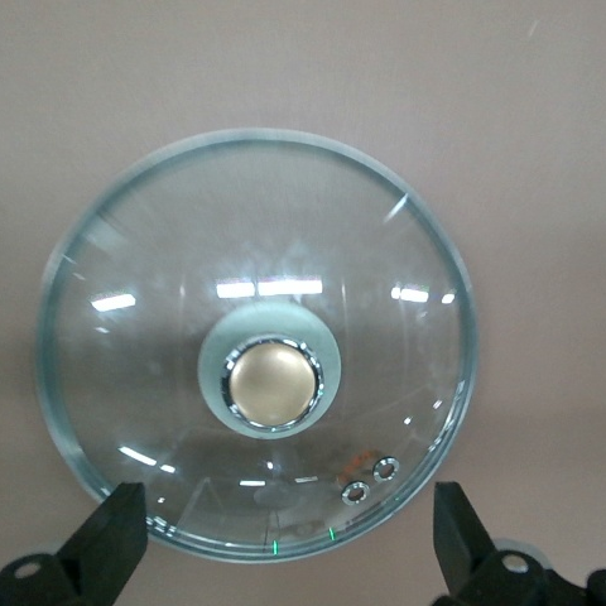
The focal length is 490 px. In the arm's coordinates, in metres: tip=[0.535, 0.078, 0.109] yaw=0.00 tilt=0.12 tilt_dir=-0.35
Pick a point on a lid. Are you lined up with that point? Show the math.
Lid: pixel (258, 318)
Where the gripper would land: (283, 425)
Offset right in the image ≈ -0.010 m
Offset up in the image ≈ 0.048 m
Image right, in the arm's axes = (cos(yaw), sin(yaw)) = (cos(0.00), sin(0.00)) = (1.000, 0.000)
Image up, in the arm's axes = (-sin(yaw), cos(yaw)) = (0.000, 1.000)
Move = offset right × image right + offset up × image up = -0.010 × (1.000, 0.000) + 0.048 × (0.000, 1.000) = (-0.010, 0.048) m
Goal = tip + move = (0.535, 0.078) + (-0.010, 0.048) = (0.525, 0.126) m
Distance to move = √((-0.010)² + 0.048²) = 0.049 m
Lined up (within 0.02 m)? 0.049 ≥ 0.02, so no
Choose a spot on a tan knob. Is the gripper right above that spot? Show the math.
Tan knob: pixel (272, 381)
Where the gripper would land: (283, 425)
Offset right in the image ≈ -0.005 m
Offset up in the image ≈ 0.022 m
Image right, in the arm's axes = (cos(yaw), sin(yaw)) = (cos(0.00), sin(0.00)) = (1.000, 0.000)
Image up, in the arm's axes = (-sin(yaw), cos(yaw)) = (0.000, 1.000)
Move = offset right × image right + offset up × image up = -0.005 × (1.000, 0.000) + 0.022 × (0.000, 1.000) = (-0.005, 0.022) m
Goal = tip + move = (0.535, 0.078) + (-0.005, 0.022) = (0.530, 0.100) m
Distance to move = √((-0.005)² + 0.022²) = 0.023 m
Lined up (within 0.02 m)? 0.023 ≥ 0.02, so no
